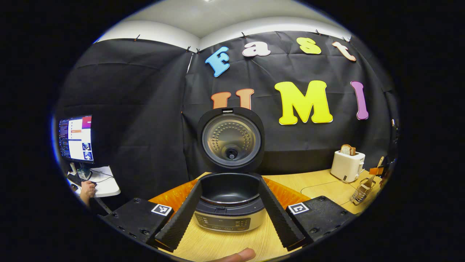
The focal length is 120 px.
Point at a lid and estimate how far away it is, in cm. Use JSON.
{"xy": [230, 132], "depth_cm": 35.5}
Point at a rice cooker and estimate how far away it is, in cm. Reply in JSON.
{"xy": [230, 209], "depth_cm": 18.3}
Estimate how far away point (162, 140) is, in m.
0.727
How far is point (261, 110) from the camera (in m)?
0.648
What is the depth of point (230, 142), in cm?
36.7
